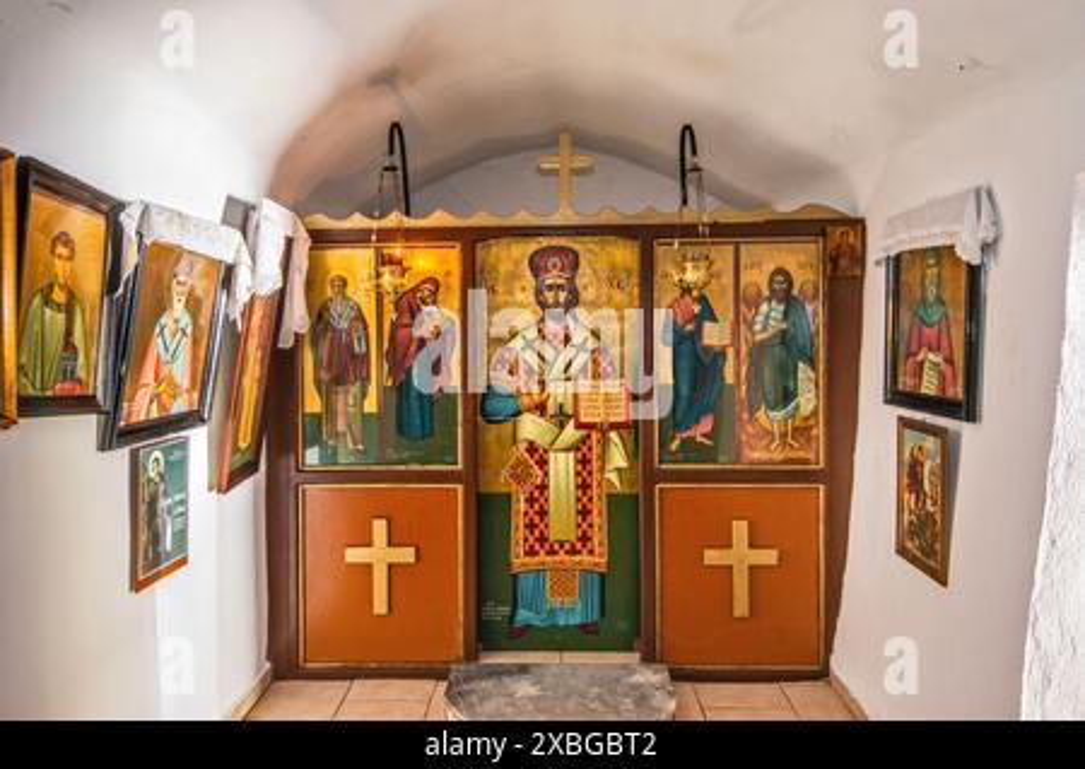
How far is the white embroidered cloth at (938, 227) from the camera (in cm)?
258.6
